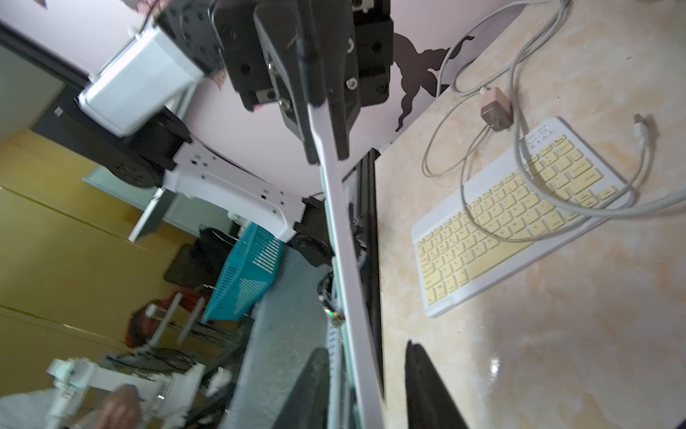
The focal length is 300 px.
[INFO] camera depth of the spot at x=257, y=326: 87.0 centimetres.
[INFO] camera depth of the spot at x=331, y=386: 48.7 centimetres.
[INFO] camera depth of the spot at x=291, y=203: 49.5 centimetres.
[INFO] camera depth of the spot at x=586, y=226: 27.0 centimetres.
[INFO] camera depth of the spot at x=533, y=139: 36.3 centimetres.
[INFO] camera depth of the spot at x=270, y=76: 18.1 centimetres.
